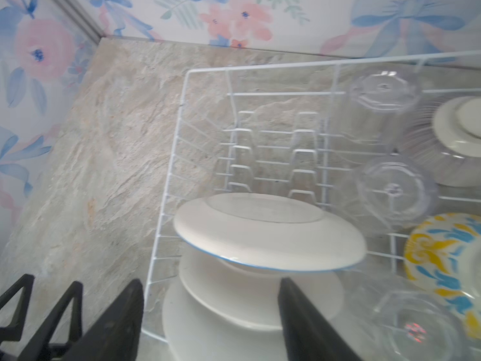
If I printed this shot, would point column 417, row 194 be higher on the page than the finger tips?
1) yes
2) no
1

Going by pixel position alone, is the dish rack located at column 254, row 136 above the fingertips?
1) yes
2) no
1

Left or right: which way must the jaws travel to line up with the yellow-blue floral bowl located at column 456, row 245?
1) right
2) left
1

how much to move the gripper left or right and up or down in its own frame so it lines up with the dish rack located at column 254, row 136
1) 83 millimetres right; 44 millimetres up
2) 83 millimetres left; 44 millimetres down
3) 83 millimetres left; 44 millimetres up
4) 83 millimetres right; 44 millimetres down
4

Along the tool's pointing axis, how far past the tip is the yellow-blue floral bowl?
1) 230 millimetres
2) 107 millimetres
2

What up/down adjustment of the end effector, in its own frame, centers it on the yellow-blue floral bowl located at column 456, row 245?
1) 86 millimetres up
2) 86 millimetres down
2

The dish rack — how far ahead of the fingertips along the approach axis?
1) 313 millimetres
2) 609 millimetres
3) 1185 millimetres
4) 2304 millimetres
1

